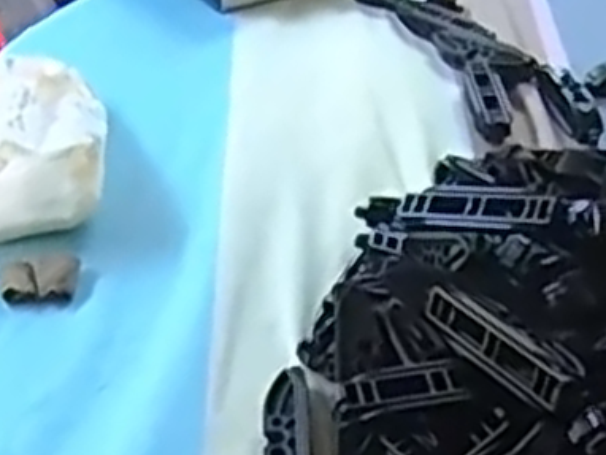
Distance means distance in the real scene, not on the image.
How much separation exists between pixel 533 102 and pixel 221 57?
0.20 meters

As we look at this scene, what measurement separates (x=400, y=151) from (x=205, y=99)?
13.1 cm

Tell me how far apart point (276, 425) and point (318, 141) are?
0.23 m

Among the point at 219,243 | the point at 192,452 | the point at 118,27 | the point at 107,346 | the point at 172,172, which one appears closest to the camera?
the point at 192,452

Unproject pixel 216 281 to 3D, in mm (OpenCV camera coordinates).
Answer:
(-42, 26, 528)

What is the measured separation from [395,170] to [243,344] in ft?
0.56

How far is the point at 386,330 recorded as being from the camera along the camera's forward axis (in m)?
0.45

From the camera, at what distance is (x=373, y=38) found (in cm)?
75.1

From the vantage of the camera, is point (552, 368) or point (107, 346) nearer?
point (552, 368)

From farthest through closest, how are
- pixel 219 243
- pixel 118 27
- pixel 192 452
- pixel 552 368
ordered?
pixel 118 27
pixel 219 243
pixel 192 452
pixel 552 368

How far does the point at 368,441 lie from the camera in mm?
426

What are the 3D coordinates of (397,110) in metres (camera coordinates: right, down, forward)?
(0.057, -0.071, 0.666)

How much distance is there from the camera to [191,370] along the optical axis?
0.47 m

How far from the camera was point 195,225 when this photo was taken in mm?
569

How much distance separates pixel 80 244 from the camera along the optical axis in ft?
1.81

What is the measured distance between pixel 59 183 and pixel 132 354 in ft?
0.34

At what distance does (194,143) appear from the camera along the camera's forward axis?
2.086 ft

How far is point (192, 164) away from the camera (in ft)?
2.03

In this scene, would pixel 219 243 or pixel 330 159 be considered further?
pixel 330 159

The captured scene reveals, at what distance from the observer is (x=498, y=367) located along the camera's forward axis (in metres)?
0.40

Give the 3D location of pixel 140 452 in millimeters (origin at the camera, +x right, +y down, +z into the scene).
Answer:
(-64, 89, 436)

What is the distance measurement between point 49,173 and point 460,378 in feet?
0.77
